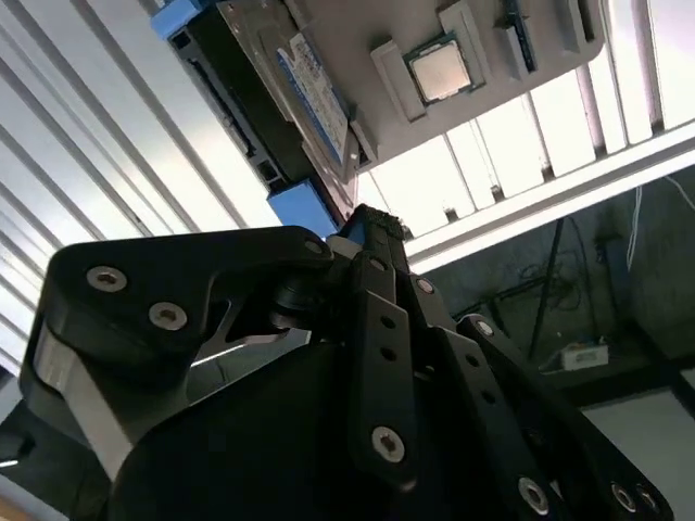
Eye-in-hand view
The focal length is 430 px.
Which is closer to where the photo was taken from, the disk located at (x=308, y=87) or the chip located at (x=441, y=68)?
the disk
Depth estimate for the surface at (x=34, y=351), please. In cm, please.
7.6 centimeters
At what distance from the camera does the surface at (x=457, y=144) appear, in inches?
12.8 inches
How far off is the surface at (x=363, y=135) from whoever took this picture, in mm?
292 millimeters
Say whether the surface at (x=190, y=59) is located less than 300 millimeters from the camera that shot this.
yes
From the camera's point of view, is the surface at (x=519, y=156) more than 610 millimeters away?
no
